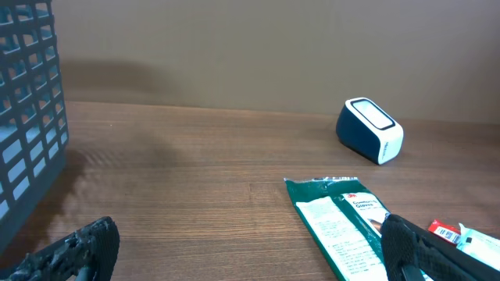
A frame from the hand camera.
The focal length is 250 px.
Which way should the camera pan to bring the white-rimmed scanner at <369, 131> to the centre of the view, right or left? right
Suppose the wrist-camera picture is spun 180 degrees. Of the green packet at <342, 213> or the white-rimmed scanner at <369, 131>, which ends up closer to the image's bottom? the white-rimmed scanner
